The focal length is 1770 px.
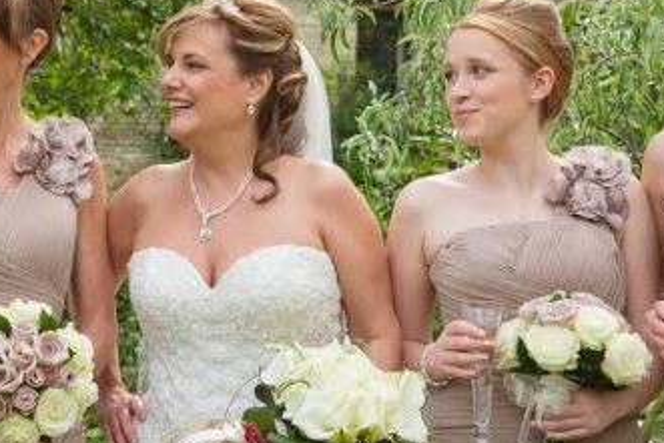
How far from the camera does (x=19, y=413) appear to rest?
4.52 m

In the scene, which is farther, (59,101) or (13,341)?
(59,101)

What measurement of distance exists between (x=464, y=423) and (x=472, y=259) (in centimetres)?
46

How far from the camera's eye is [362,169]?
789 centimetres

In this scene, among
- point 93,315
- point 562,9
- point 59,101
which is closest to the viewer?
point 93,315

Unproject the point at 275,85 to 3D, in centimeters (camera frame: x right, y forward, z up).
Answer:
(-17, 542, 42)

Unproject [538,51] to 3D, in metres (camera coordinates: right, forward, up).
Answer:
(0.58, 5.08, 0.48)

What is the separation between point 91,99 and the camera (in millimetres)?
14055

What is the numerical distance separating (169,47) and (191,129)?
273 mm

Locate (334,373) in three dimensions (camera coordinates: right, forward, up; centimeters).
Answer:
(1, 458, -40)

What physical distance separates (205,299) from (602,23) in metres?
2.43

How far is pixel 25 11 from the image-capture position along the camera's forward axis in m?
5.03

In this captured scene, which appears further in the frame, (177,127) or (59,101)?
(59,101)

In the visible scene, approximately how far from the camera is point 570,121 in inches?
278

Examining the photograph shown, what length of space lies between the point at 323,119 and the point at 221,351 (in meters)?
0.92

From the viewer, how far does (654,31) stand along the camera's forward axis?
659cm

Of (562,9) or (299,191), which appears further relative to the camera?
(562,9)

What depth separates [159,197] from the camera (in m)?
5.43

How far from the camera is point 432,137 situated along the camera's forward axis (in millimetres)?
7568

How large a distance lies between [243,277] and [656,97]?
2.36 metres

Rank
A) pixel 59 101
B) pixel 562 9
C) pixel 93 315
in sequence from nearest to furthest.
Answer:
pixel 93 315, pixel 562 9, pixel 59 101

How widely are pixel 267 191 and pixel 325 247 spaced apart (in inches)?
10.0

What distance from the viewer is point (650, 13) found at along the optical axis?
6780 millimetres
